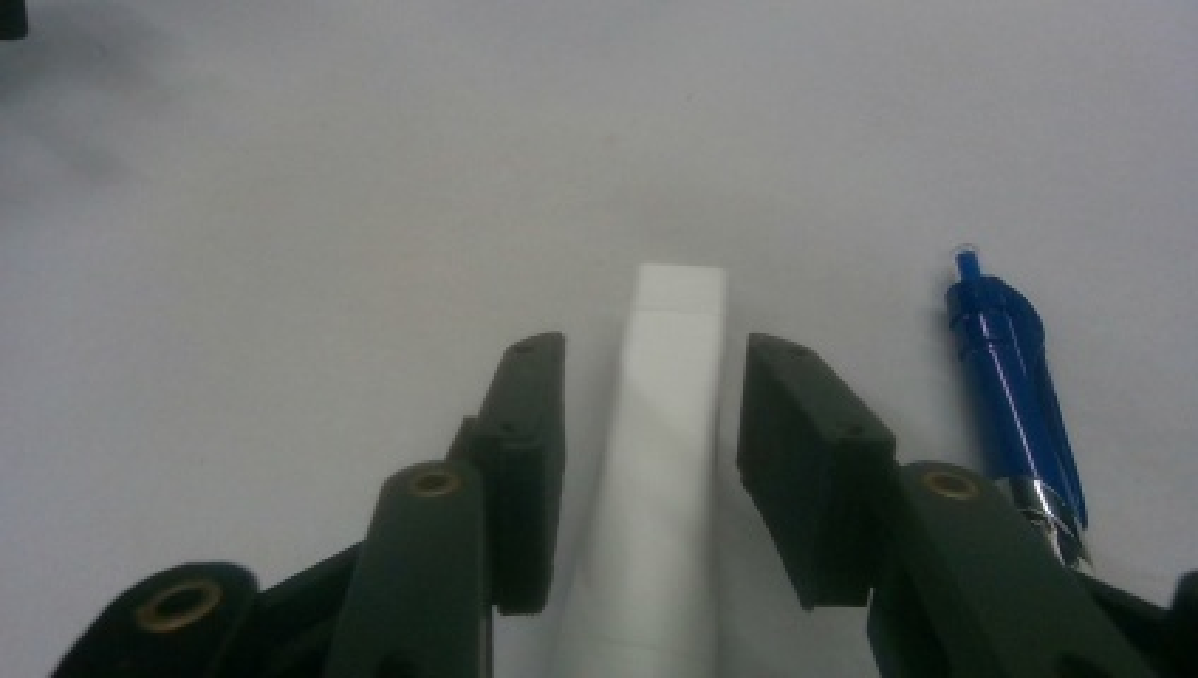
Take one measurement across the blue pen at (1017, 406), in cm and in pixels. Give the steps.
Physical size ≈ 1.5 cm
Edge pixels: (975, 417), (1055, 397)
Apparent size = √((1055 − 975)² + (417 − 397)²) = 82 px
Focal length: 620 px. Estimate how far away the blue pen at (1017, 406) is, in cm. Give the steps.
Depth = focal length × physical size ÷ apparent size = 620 × 1.5 ÷ 82 = 11.3 cm
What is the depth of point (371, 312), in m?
0.154
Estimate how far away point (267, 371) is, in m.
0.147
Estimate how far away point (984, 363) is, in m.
0.118
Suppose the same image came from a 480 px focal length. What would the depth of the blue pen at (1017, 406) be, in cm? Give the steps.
Depth = focal length × physical size ÷ apparent size = 480 × 1.5 ÷ 82 = 8.8 cm
